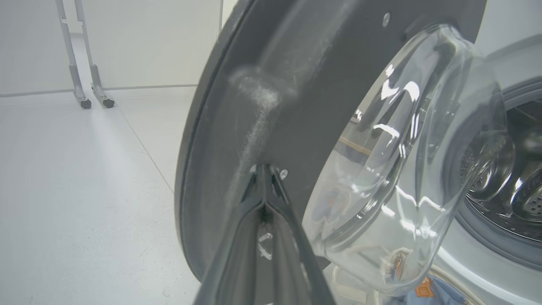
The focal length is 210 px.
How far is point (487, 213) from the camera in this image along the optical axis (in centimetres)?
39.1

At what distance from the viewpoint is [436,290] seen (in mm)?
370

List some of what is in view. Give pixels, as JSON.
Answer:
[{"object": "clear glass bowl", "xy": [402, 169]}]

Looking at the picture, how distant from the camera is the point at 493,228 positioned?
0.379 metres
